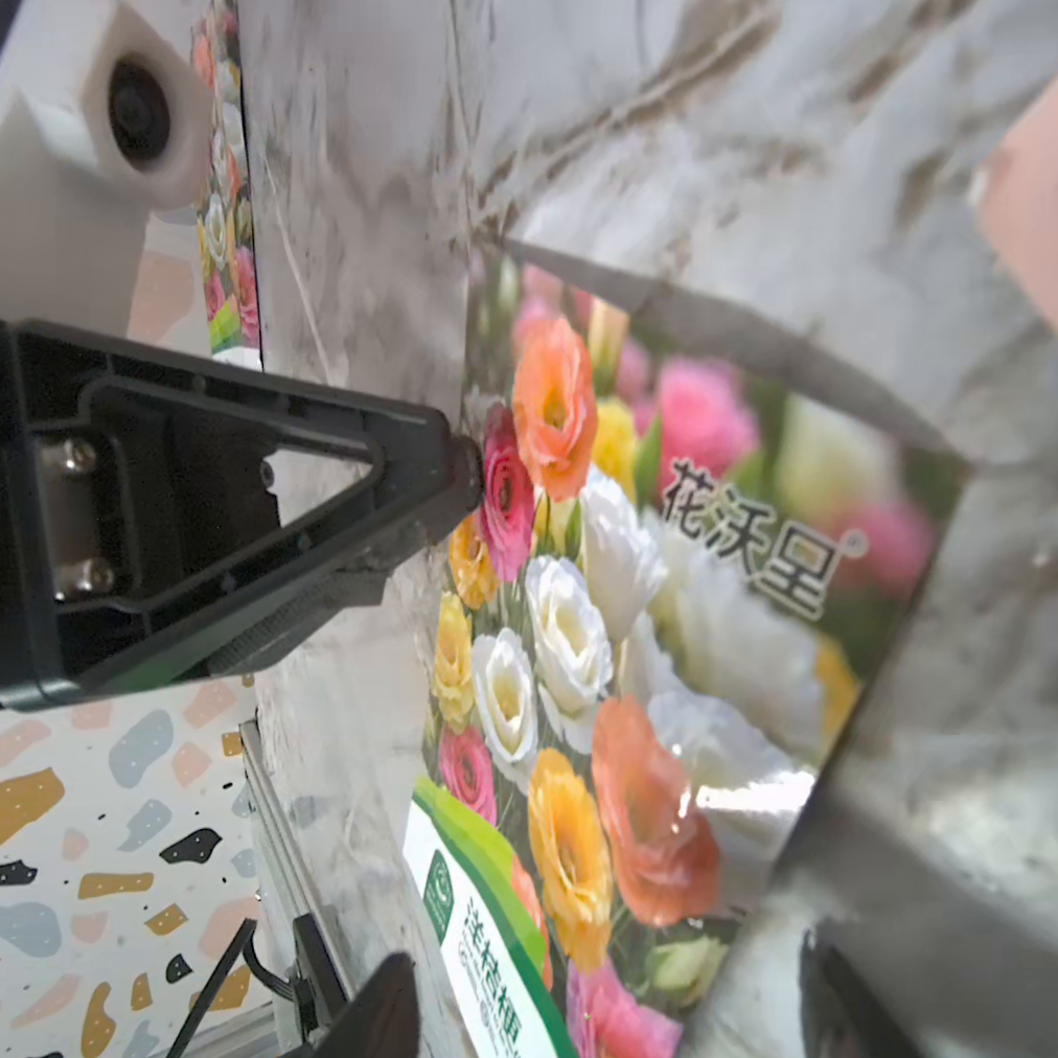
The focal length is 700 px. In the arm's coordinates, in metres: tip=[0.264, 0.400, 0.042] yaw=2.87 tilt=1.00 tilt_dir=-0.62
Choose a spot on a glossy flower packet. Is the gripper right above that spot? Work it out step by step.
Glossy flower packet: at (684, 562)
Going straight down, the gripper lands at: (721, 934)
Gap right in the picture ≈ -0.007 m
Gap up in the picture ≈ 0.052 m
Picture right, in the arm's axes = (cos(yaw), sin(yaw)) = (cos(2.87), sin(2.87)) = (-0.963, 0.268)
Picture up, in the arm's axes = (-sin(yaw), cos(yaw)) = (-0.268, -0.963)
Move = gap right × picture right + gap up × picture up = -0.007 × (-0.963, 0.268) + 0.052 × (-0.268, -0.963) = (-0.007, -0.052) m
Target = tip + move = (0.264, 0.400) + (-0.007, -0.052) = (0.257, 0.348) m
Length of the move = √((-0.007)² + (-0.052)²) = 0.052 m
Lined up (within 0.02 m)? 0.052 ≥ 0.02, so no
